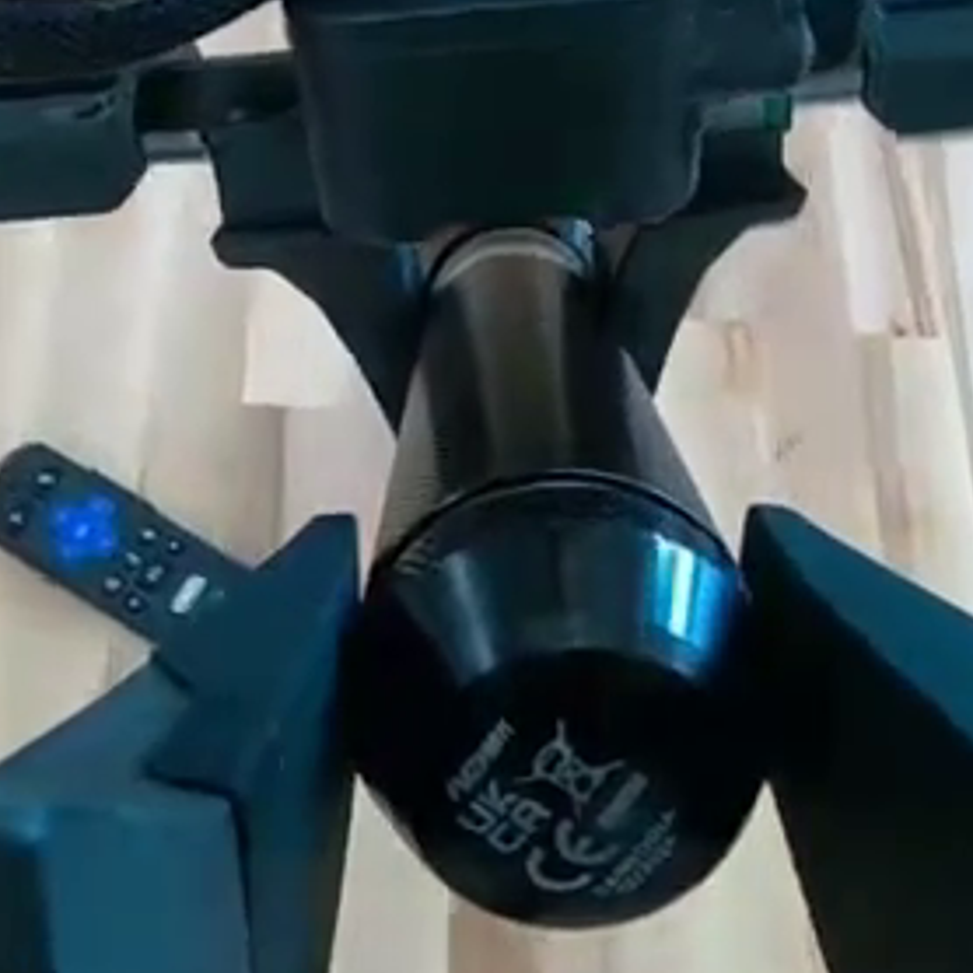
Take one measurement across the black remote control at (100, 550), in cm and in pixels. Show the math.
Actual span ≈ 4.0 cm
Edges: (74, 591), (136, 498)
Span in pixels = sqrt((136 - 74)^2 + (591 - 498)^2) = 112 px
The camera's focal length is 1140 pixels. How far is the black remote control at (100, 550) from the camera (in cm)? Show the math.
Depth = focal length * actual span / span in pixels = 1140 * 4.0 / 112 = 40.7 cm
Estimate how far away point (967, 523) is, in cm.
47.1
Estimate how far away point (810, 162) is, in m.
0.53
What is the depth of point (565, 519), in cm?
9.1
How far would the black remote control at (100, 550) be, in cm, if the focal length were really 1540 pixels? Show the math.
Depth = focal length * actual span / span in pixels = 1540 * 4.0 / 112 = 55.0 cm
